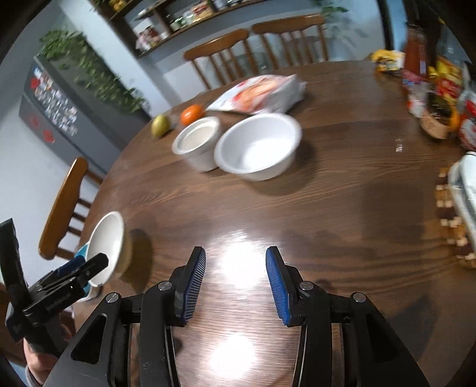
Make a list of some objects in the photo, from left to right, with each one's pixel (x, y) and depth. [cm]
1. green pear: [160, 125]; 45.3 cm
2. orange fruit: [194, 112]; 38.6 cm
3. plastic food package: [269, 93]; 27.1 cm

